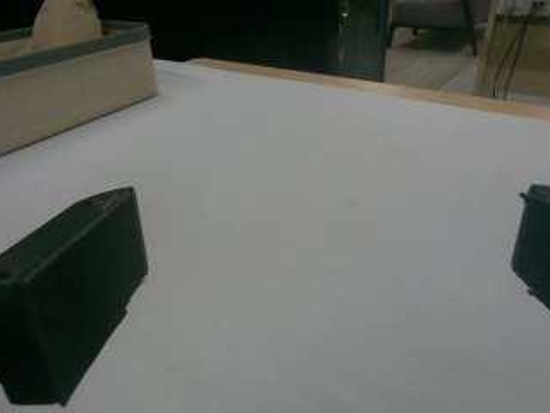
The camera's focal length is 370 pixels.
Range to the surface at (219, 50) (cm)? Return JSON. Answer: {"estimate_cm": 139.1}
How far off is the surface at (399, 339) from the tray seen at (42, 95) (cm)? Return JSON. Answer: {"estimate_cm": 43.9}
Which is further off, the surface at (399, 339) or the surface at (186, 279)? Return JSON. Answer: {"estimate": "surface at (186, 279)"}
Figure out whether the tray seen at (42, 95) or the surface at (459, 43) is nearer the camera. Return JSON. Answer: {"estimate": "tray seen at (42, 95)"}
